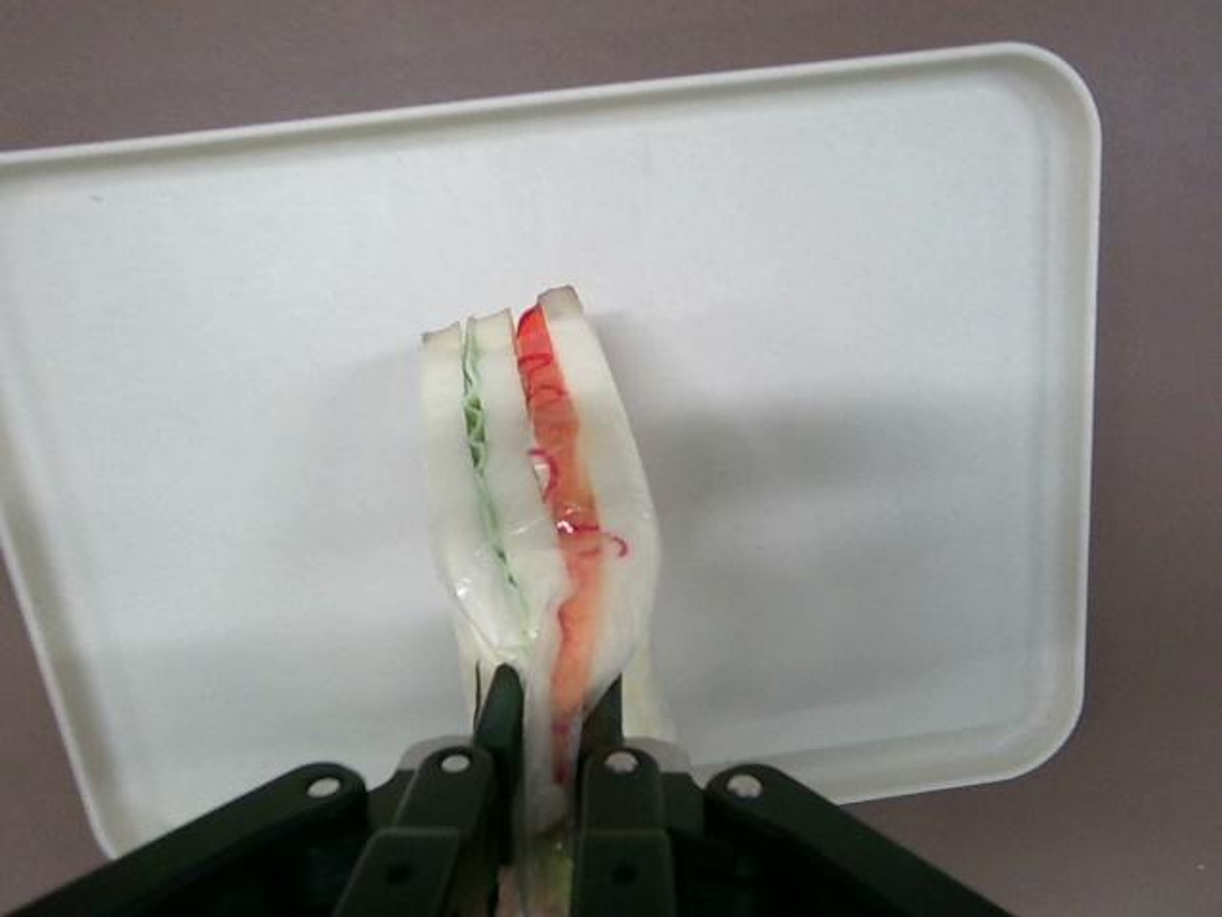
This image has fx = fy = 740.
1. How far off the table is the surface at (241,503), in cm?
0.0
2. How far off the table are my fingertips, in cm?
11.2
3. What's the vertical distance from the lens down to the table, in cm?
26.1
